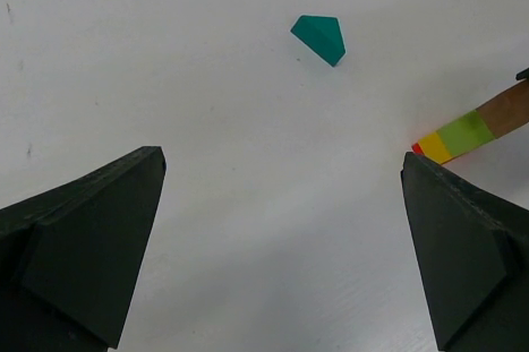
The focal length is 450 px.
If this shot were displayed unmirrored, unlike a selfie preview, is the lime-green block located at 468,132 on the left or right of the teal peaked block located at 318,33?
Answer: right
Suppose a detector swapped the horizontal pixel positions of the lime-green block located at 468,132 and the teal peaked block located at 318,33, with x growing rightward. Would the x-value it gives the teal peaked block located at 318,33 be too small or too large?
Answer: too large
